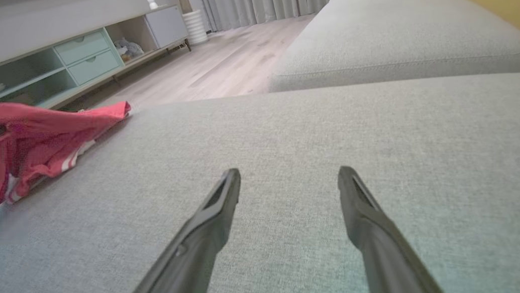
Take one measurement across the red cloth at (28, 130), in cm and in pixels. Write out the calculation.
Real span ≈ 9.1 cm
Edge pixels: (14, 103), (52, 176)
Span in pixels = √((52 - 14)² + (176 - 103)²) = 82 px
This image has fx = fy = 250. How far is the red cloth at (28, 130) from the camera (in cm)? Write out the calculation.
Depth = focal length · real span / span in pixels = 250 · 9.1 / 82 = 27.7 cm
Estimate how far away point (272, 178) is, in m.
0.195
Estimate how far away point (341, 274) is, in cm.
12.8
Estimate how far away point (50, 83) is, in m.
1.792
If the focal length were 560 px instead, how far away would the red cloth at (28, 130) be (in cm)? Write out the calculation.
Depth = focal length · real span / span in pixels = 560 · 9.1 / 82 = 62.1 cm
